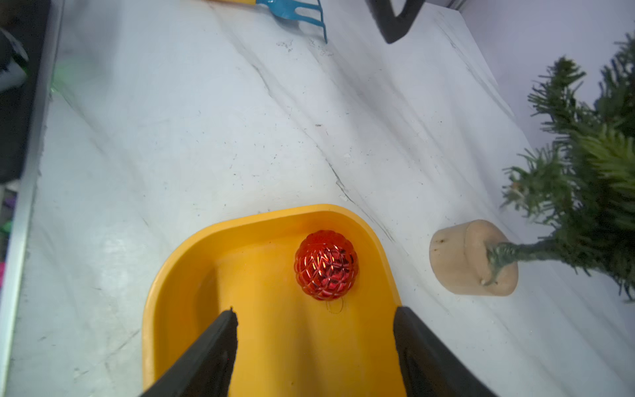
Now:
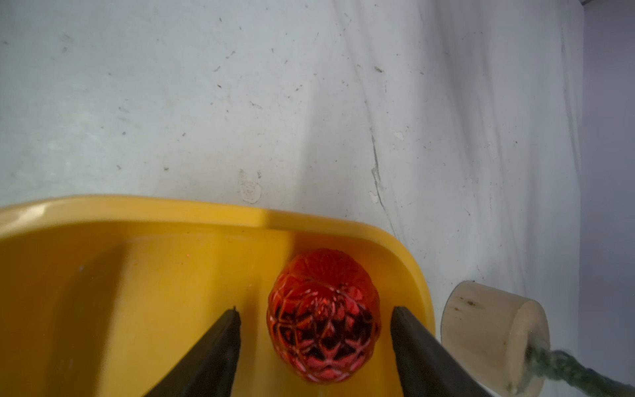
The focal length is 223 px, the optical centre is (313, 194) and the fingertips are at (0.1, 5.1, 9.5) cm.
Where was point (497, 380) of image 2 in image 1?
[472, 280]
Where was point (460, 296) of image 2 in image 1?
[435, 240]
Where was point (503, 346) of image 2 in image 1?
[464, 256]
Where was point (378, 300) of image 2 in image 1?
[351, 244]
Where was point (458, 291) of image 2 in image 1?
[434, 238]
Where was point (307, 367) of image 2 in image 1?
[320, 285]
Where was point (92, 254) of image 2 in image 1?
[203, 274]
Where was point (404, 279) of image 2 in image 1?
[359, 229]
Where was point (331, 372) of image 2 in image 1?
[332, 284]
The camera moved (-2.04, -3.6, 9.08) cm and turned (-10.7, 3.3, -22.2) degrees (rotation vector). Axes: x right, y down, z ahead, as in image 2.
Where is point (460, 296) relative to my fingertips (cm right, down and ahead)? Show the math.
Match in image 1: (435, 240)
Lens distortion: small
Corrected for the turn = (435, 240) rotated by (10.7, -3.3, 22.2) degrees = (398, 235)
Shift in x = 398 - 460 = -62 px
Pixels from centre = 398 - 313 = 85 px
Depth = (focal length * move right - pixels from centre * move ahead) / shift = (223 * (-2.04) - 85 * 9.08) / (-62) = (-454.92 - 771.8) / (-62) = -1226.72 / (-62) = 19.8 cm
Right of the camera ≈ 13.1 cm
Down from the camera ≈ 8.5 cm
From the fingertips = (right, down, depth) - fingertips = (13.1, 8.5, 19.8) - (0.1, 5.1, 9.5) = (13.0, 3.4, 10.3) cm
Would the fingertips close on that exact spot? no
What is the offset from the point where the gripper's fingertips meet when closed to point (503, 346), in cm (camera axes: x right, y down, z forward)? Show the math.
Match in image 1: (464, 256)
Lens distortion: small
Corrected for the turn = (464, 256) rotated by (10.7, -3.3, 22.2) degrees = (415, 258)
Shift in x = 415 - 503 = -88 px
Pixels from centre = 415 - 313 = 102 px
Depth = (focal length * move right - pixels from centre * move ahead) / shift = (223 * (-2.04) - 102 * 9.08) / (-88) = (-454.92 - 926.16) / (-88) = -1381.08 / (-88) = 15.7 cm
Right of the camera ≈ 13.4 cm
Down from the camera ≈ 10.0 cm
From the fingertips = (right, down, depth) - fingertips = (13.4, 10.0, 15.7) - (0.1, 5.1, 9.5) = (13.3, 4.9, 6.2) cm
Would the fingertips close on that exact spot? no
